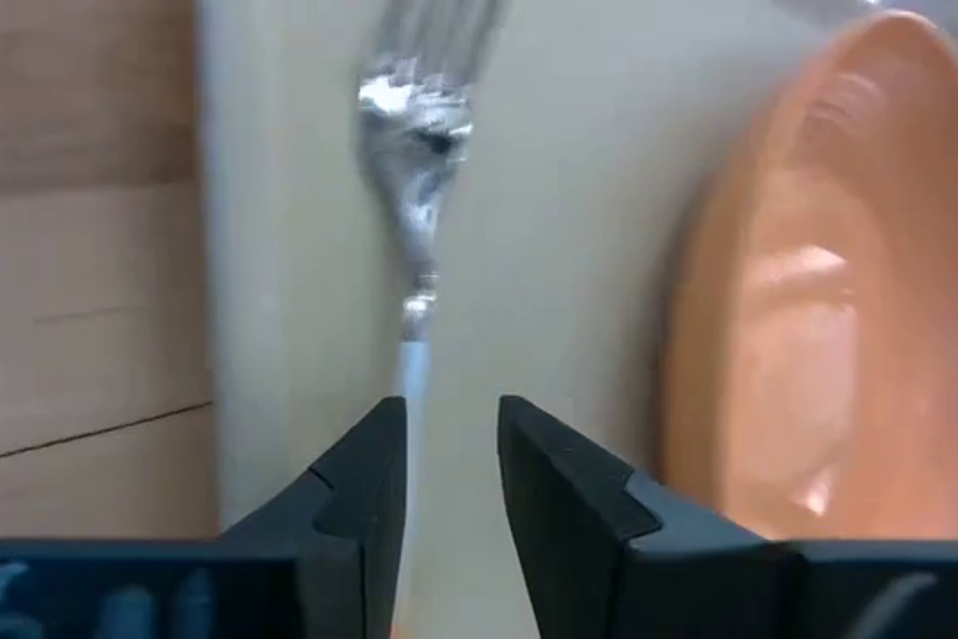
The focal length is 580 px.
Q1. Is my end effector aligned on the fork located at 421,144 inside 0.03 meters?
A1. no

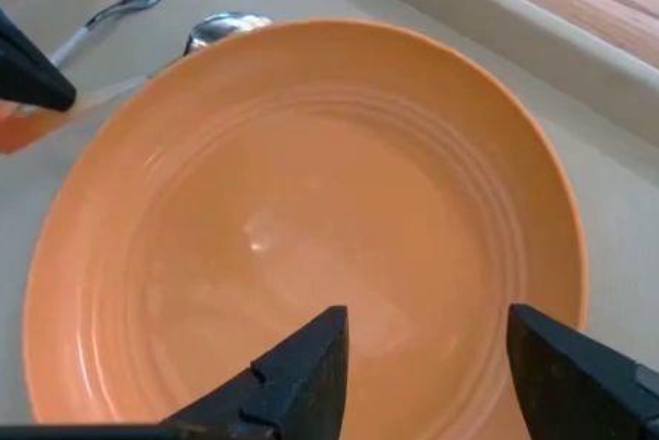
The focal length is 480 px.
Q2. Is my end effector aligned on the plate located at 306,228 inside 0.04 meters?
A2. no

